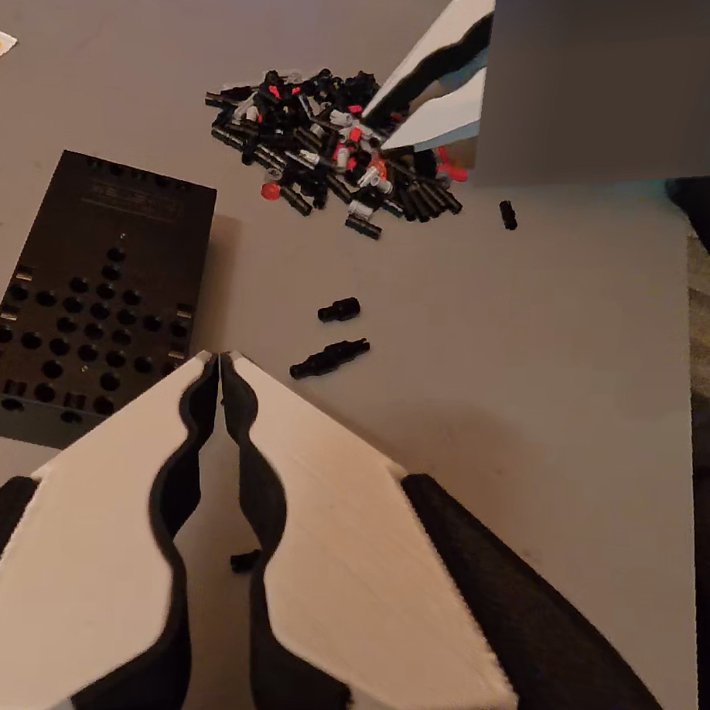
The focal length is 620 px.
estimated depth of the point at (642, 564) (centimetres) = 23.4
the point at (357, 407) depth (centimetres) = 22.7
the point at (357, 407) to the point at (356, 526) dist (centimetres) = 14.0
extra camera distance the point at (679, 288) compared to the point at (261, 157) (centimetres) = 6.3
